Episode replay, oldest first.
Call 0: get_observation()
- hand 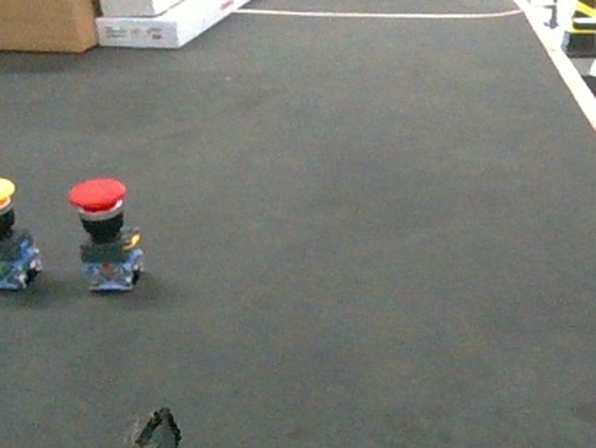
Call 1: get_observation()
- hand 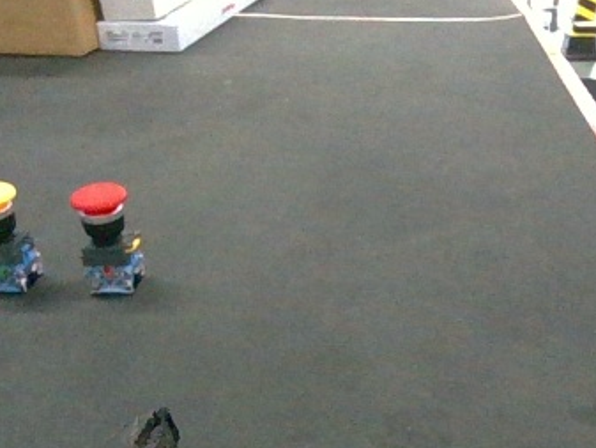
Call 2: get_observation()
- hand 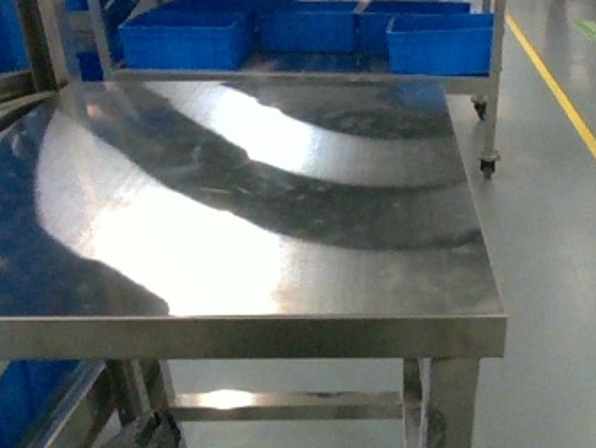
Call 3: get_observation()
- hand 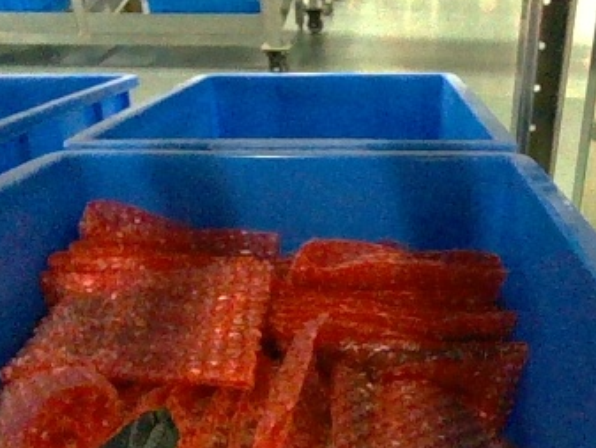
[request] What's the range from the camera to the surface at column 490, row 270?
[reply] 428 millimetres
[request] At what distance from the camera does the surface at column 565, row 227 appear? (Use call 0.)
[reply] 618 millimetres
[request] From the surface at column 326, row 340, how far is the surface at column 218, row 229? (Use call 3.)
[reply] 165 millimetres
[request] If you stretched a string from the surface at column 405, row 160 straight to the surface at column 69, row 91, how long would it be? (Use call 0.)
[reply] 502 millimetres
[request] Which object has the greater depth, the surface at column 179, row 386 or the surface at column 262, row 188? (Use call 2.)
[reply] the surface at column 179, row 386
